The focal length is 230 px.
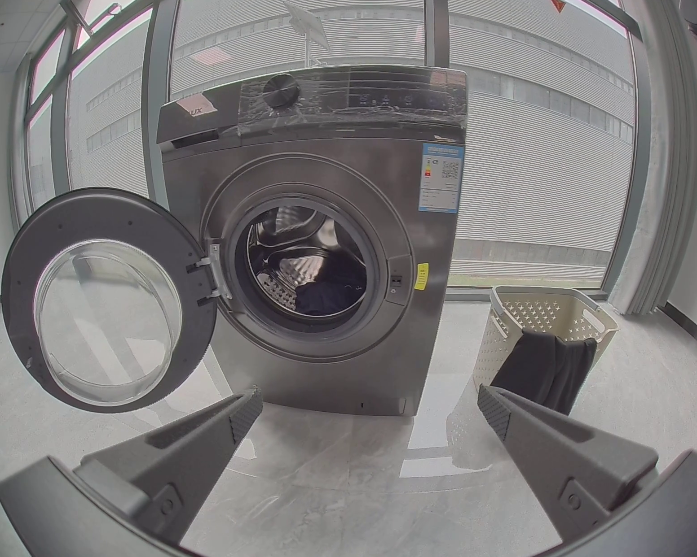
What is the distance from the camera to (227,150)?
1.176 feet

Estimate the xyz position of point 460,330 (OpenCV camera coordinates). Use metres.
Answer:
(0.515, 0.245, 0.995)

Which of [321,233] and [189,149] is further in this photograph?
[321,233]

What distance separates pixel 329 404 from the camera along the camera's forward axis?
2.056ft

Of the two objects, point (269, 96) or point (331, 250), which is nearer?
point (269, 96)

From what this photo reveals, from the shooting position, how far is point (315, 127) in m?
0.325

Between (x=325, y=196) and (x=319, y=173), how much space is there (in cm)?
4.0

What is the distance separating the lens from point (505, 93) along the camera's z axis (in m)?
0.789

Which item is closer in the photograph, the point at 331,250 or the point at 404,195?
the point at 404,195

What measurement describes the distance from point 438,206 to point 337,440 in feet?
2.114

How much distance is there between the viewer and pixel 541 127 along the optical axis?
2.705ft

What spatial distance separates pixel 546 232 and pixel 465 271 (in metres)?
0.567

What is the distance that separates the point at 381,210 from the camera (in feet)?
1.250

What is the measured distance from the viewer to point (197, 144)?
0.359 meters

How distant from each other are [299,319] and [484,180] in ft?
3.581

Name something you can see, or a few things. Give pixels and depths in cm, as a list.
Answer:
- drum garment (324, 293): 64.2 cm

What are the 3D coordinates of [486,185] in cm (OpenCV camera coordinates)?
(69.5, -47.3, 101.3)

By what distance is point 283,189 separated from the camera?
39.0 centimetres
